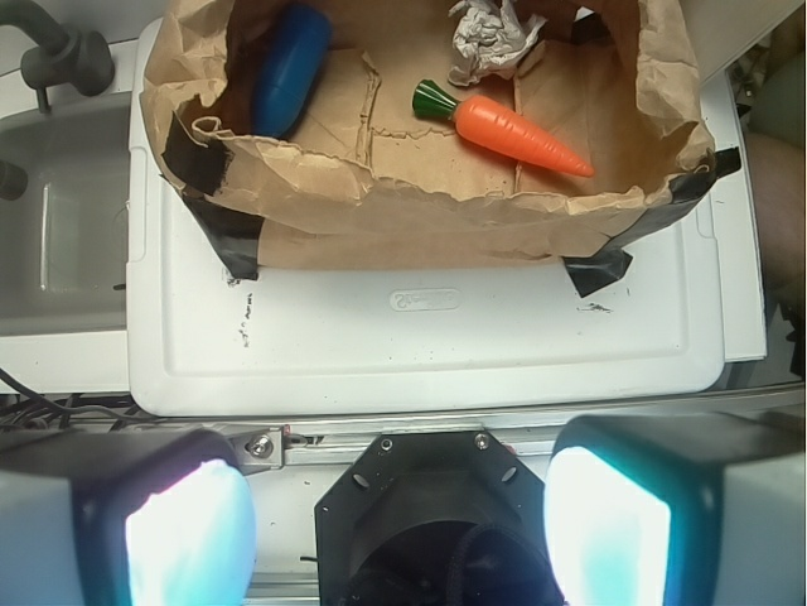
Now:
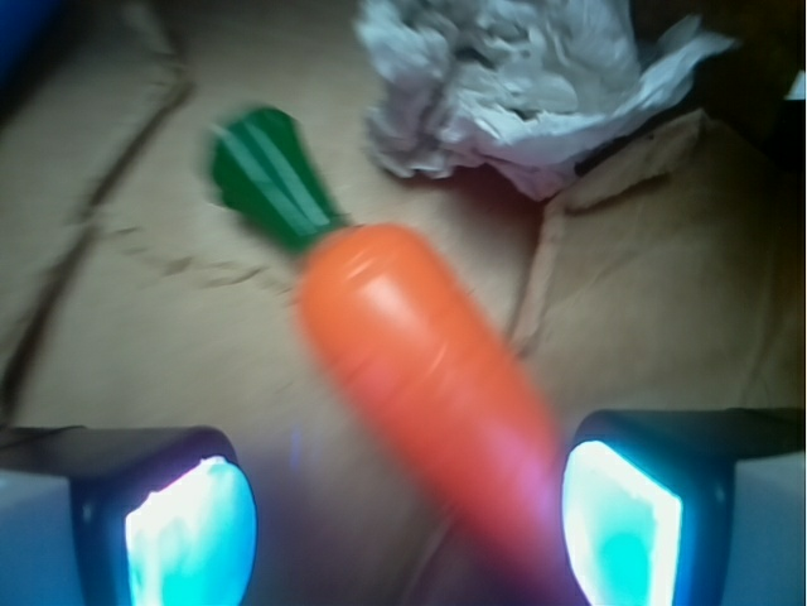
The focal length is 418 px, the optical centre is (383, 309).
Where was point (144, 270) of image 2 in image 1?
[393, 141]
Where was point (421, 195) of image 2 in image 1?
[471, 90]
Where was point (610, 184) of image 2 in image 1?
[527, 67]
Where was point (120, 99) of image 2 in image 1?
[357, 89]
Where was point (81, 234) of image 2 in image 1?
[370, 134]
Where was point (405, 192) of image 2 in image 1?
[466, 91]
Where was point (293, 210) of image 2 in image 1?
[442, 102]
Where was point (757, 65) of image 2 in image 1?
[559, 17]
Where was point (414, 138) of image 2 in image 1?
[469, 72]
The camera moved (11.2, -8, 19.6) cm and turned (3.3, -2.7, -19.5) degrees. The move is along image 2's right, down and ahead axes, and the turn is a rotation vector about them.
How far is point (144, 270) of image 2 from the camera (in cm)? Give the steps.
Same point in image 1: (393, 141)
Lens distortion: small
Without the rotation = (393, 141) rotated by (-3.3, 2.7, 19.5) degrees = (463, 183)
Disparity in x = 463 − 144 = 319 px
Pixels from centre = 463 − 383 = 80 px
Depth = (focal length × move right − pixels from centre × move ahead) ÷ disparity = (418 × 11.2 − 80 × 19.6) ÷ 319 = (4681.6 − 1568) ÷ 319 = 3113.6 ÷ 319 = 9.8 cm
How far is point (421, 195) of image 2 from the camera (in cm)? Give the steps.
Same point in image 1: (471, 90)
Lens distortion: small
Without the rotation = (471, 90) rotated by (-3.3, 2.7, 19.5) degrees = (553, 161)
Disparity in x = 553 − 421 = 132 px
Pixels from centre = 553 − 383 = 170 px
Depth = (focal length × move right − pixels from centre × move ahead) ÷ disparity = (418 × 11.2 − 170 × 19.6) ÷ 132 = (4681.6 − 3332) ÷ 132 = 1349.6 ÷ 132 = 10.2 cm
